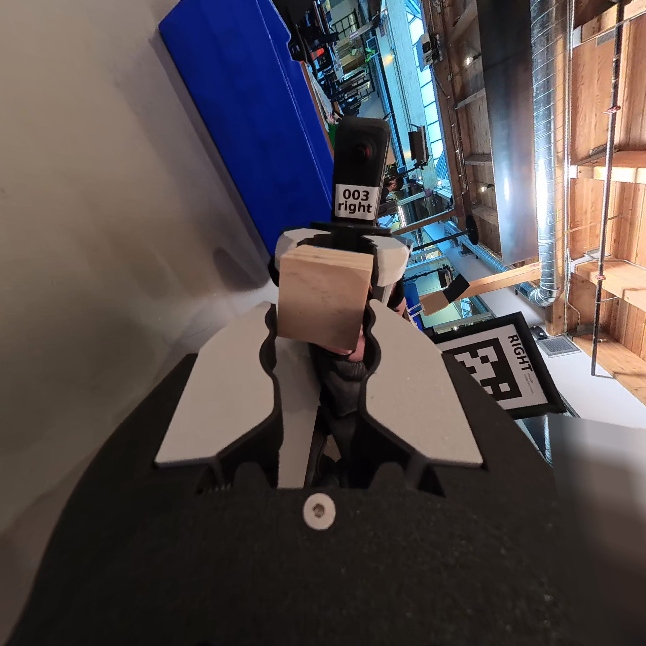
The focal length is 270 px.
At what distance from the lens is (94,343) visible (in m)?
0.142

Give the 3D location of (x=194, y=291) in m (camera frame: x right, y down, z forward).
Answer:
(-0.104, -0.026, 0.220)

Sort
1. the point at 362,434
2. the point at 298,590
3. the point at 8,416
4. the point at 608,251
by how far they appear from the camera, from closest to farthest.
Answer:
the point at 298,590 → the point at 362,434 → the point at 8,416 → the point at 608,251

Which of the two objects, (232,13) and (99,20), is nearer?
(99,20)

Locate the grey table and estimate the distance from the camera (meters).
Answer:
(87, 209), 0.157 meters

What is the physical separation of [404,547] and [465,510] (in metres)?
0.016

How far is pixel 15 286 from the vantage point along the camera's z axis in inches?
4.67

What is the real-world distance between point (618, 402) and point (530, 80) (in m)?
3.812

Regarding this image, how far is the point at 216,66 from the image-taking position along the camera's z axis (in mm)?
272

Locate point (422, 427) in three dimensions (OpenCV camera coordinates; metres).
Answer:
(0.025, 0.026, 0.068)

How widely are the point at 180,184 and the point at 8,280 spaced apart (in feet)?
0.530

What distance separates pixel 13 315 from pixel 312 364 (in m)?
0.320

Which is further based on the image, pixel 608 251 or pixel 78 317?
pixel 608 251

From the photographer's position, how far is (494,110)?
3300 mm

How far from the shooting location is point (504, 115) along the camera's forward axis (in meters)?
3.258

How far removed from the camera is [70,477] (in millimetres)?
119

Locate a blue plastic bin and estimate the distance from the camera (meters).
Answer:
(251, 122), 0.291 meters

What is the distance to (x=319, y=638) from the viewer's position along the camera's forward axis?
0.120 ft

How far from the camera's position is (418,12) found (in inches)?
186.57

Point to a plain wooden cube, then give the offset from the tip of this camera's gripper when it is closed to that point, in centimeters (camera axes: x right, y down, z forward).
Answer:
[321, 304], offset (0.1, 0.1, -2.6)
